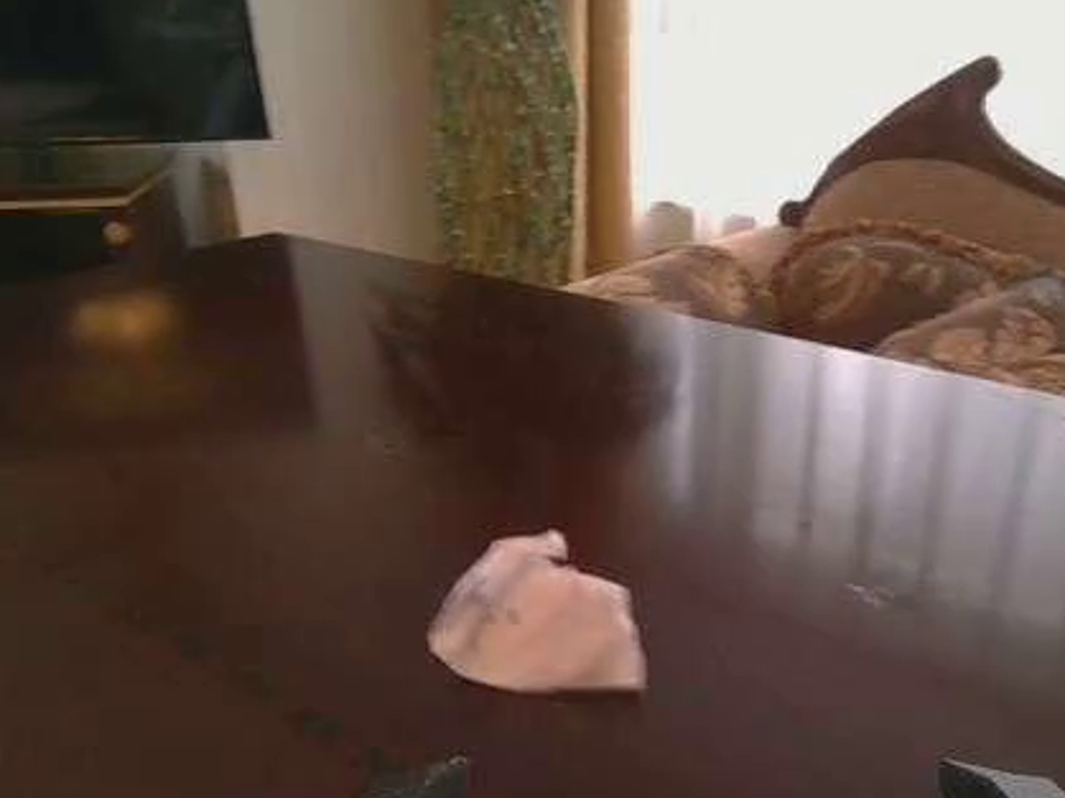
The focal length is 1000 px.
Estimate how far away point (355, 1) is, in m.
2.516
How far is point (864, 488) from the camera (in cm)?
38.5
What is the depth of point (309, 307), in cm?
60.0
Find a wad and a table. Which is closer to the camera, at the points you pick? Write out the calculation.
Wad: at (536, 628), depth ≈ 27.5 cm
Table: at (1056, 569), depth ≈ 33.2 cm
Depths: 27.5 < 33.2
Closer to the camera: wad
